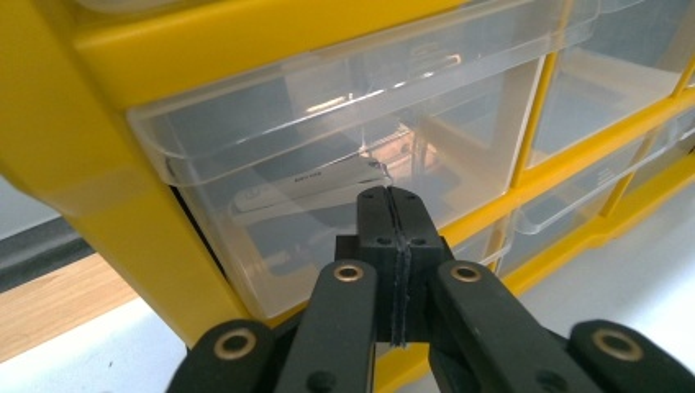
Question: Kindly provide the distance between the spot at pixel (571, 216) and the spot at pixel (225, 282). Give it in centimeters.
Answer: 22.8

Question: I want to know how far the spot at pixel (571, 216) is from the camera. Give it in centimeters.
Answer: 23.3

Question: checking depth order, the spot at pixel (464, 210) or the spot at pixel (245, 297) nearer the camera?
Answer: spot at pixel (245, 297)

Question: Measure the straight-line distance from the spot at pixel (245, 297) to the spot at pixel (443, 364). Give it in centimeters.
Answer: 4.8

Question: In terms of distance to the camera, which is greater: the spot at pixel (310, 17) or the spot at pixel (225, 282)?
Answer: spot at pixel (225, 282)

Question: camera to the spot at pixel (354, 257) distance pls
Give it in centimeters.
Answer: 8.9

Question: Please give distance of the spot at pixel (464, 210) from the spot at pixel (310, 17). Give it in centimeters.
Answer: 9.9

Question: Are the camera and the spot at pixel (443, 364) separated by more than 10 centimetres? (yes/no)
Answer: no

